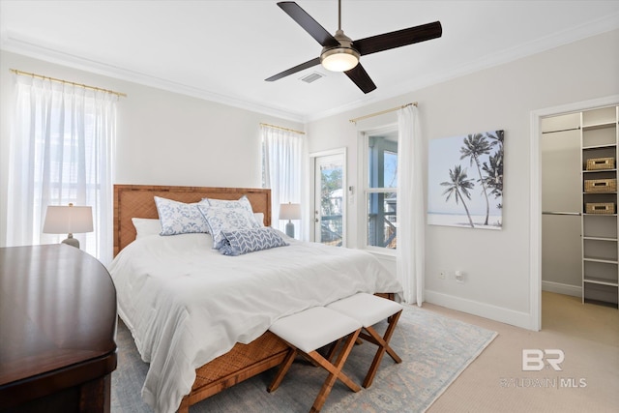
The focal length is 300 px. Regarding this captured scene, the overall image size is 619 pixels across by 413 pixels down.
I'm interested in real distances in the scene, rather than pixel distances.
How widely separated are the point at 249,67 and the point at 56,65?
1910 millimetres

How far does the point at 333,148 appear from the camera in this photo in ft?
15.4

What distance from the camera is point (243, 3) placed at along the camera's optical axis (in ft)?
7.39

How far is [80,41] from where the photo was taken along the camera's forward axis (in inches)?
109

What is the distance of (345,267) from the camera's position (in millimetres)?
2500

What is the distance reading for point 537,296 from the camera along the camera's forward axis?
280 centimetres

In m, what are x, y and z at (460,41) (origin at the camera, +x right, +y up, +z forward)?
(1.40, 1.53, 2.75)

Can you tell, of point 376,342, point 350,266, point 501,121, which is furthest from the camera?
point 501,121

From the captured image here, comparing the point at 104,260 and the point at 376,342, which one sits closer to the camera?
the point at 376,342

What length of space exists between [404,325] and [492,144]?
6.66 ft

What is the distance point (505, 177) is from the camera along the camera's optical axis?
2.99 metres

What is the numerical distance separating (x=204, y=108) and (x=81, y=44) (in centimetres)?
141

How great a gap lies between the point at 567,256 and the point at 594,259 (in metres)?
0.37

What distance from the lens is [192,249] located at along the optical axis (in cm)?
294

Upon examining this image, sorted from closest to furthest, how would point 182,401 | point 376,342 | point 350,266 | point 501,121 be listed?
1. point 182,401
2. point 376,342
3. point 350,266
4. point 501,121

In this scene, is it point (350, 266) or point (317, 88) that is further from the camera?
point (317, 88)

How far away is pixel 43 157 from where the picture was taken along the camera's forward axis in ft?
9.49

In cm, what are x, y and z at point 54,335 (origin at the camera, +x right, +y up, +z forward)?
(-40, -20, 47)

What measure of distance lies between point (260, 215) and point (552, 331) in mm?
3430

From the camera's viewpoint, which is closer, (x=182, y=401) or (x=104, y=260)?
(x=182, y=401)

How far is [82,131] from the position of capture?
122 inches

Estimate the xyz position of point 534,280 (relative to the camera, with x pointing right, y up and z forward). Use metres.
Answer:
(2.13, -0.70, 2.81)

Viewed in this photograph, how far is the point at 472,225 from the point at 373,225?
1.45 m
